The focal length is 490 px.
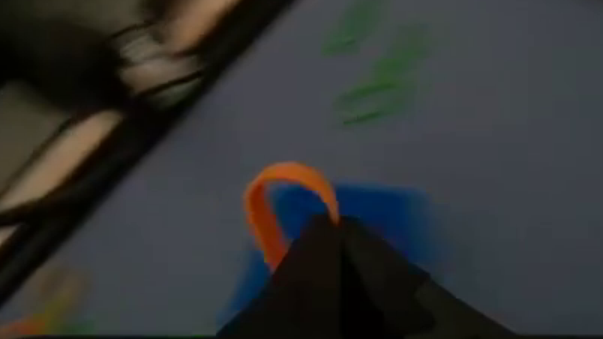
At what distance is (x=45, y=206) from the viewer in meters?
0.567

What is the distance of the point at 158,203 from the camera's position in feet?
1.742

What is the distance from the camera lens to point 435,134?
390 millimetres

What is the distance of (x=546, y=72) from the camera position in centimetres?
36.3

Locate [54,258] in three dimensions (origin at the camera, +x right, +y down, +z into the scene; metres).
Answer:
(-0.301, 0.108, 0.587)

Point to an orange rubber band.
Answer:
(287, 203)

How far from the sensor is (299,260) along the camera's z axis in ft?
0.266

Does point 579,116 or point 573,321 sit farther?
point 579,116

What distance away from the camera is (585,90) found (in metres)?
0.341

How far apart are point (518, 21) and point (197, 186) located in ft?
1.111

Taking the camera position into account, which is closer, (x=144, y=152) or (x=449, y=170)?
(x=449, y=170)

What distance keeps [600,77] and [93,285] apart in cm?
51.0

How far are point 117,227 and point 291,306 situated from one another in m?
0.528

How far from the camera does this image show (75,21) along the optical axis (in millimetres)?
492

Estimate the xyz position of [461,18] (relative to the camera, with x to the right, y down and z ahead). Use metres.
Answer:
(0.141, -0.134, 0.428)

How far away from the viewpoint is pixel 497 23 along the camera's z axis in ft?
1.330

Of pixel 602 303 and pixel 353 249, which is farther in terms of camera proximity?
pixel 602 303

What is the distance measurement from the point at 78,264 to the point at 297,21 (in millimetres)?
374
